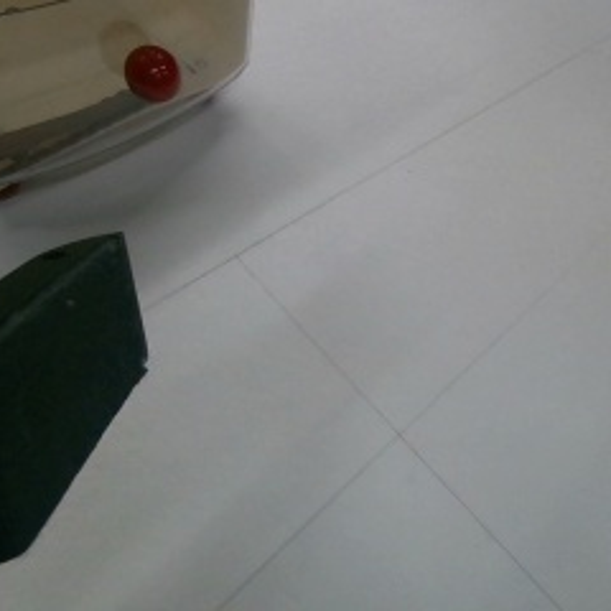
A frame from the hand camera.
open gripper how much for the red knob at column 151, row 72? Give it in metres.
=> 0.016
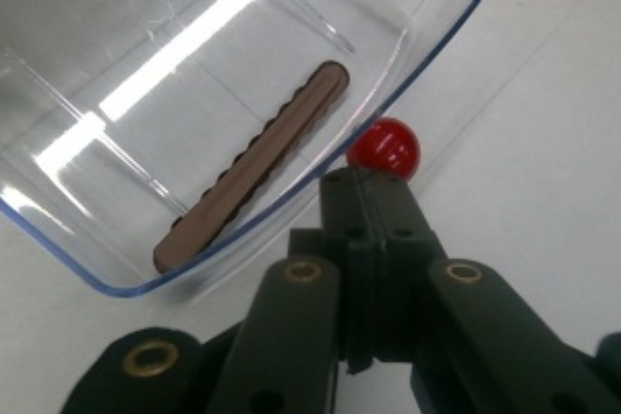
open gripper how much for the brown wavy-edged strip at column 251, row 164? Give it in metres.
=> 0.010
